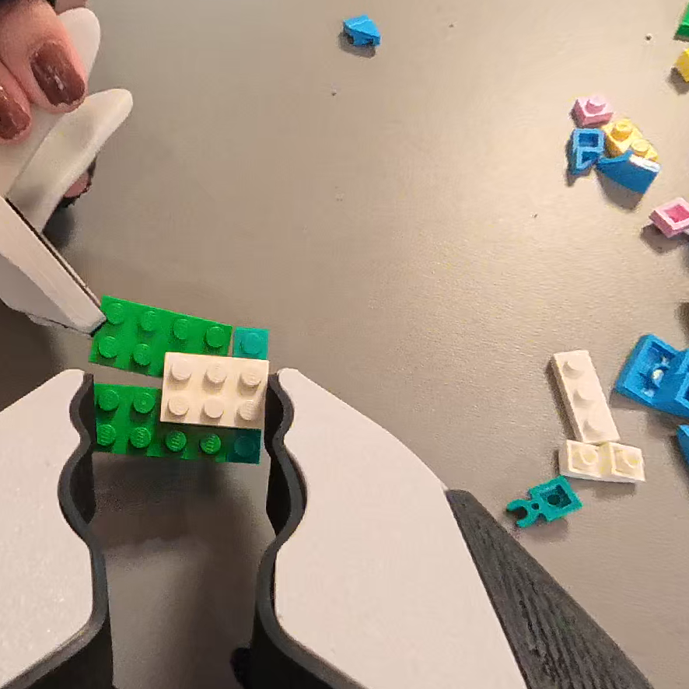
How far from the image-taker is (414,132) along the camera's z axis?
0.218 metres

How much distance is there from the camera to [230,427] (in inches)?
5.28

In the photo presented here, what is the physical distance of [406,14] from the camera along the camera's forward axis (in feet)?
0.805

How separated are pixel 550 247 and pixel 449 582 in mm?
135

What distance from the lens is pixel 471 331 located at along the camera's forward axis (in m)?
0.182

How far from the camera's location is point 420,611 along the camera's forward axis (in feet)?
0.246

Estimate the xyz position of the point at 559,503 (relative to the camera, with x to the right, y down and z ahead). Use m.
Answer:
(0.047, 0.038, 0.157)

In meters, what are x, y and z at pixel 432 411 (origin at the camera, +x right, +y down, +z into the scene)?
(0.020, 0.018, 0.169)

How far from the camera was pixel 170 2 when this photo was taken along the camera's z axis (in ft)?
0.818

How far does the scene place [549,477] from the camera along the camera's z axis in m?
0.163

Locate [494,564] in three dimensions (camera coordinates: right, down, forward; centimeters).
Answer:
(1.8, 2.8, 8.5)

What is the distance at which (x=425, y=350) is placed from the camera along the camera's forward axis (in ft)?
0.585

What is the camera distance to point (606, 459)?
161 mm

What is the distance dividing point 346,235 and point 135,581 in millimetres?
116

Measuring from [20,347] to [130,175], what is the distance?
0.071 meters
